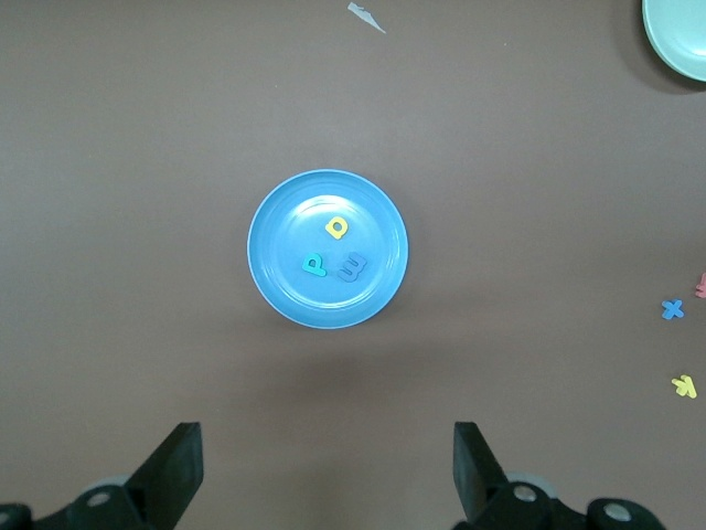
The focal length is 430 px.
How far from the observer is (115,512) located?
9.8 centimetres

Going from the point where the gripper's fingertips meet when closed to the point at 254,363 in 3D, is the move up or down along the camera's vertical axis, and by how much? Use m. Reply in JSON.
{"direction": "down", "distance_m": 0.063}

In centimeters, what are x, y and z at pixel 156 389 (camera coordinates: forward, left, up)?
(57.2, 27.0, -16.1)

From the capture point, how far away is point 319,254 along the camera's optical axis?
0.545 m

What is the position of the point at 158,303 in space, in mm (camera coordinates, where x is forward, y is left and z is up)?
(557, 259, -43)

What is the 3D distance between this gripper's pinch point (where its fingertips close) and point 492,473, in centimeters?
6.8

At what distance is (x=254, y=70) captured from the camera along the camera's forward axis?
521mm

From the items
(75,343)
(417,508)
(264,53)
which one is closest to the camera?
(264,53)

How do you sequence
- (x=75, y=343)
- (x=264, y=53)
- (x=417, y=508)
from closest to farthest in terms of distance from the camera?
(x=264, y=53), (x=75, y=343), (x=417, y=508)

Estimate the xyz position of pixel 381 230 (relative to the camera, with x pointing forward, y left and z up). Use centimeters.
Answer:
(54.0, -3.1, 5.0)

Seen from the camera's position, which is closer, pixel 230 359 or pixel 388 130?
pixel 388 130

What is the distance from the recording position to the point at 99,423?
0.578 m

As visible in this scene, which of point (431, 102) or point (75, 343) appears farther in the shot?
point (75, 343)

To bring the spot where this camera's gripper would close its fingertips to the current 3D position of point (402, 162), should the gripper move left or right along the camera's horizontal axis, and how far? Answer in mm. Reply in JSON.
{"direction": "right", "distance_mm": 68}

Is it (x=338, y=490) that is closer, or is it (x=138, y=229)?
(x=138, y=229)

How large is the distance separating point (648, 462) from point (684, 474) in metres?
0.056

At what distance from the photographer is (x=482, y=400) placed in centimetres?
58.0

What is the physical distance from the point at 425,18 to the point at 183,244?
1.348 ft

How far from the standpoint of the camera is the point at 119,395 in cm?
57.3

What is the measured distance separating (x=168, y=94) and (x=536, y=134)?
0.461 m

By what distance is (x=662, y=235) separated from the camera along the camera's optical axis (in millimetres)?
555

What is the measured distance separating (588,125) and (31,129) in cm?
69.6

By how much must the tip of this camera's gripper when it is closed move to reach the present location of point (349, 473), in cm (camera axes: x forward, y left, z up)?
(42.7, 0.0, -22.0)

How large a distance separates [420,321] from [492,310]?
96mm

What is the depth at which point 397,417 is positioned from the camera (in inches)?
22.90

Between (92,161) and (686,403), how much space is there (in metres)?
0.853

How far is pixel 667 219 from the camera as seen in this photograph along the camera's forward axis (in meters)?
0.552
